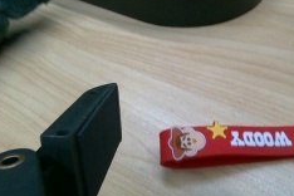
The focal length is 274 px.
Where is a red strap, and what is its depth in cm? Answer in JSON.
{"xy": [227, 143], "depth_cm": 13.2}
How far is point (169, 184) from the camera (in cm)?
13.3
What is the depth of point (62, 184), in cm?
6.9
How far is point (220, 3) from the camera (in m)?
0.20
